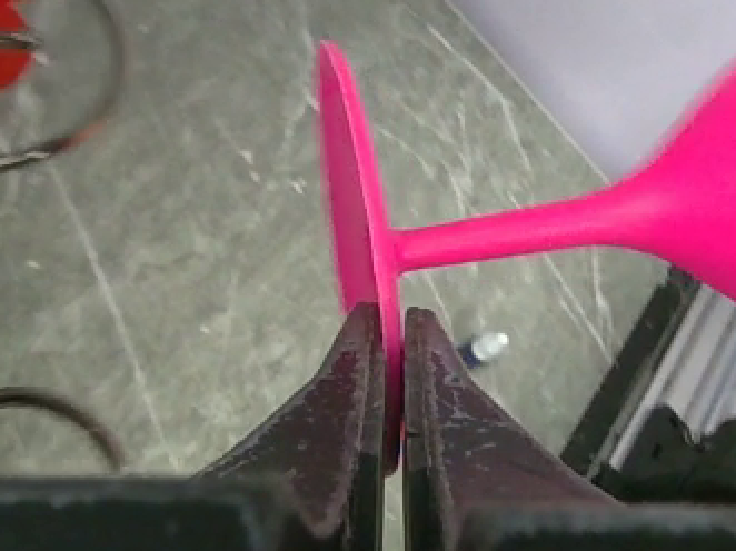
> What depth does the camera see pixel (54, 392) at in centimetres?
About 49.7 centimeters from the camera.
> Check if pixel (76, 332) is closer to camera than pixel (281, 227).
yes
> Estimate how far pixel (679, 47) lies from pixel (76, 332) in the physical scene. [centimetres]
Roughly 52.6 centimeters in a straight line.
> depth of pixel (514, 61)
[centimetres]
Somewhere near 81.6 centimeters.
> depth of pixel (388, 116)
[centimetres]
It's about 68.6 centimeters away.
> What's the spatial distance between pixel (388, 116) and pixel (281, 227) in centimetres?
They're about 14.5 centimeters apart.
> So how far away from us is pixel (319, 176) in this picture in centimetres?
About 63.3 centimeters.
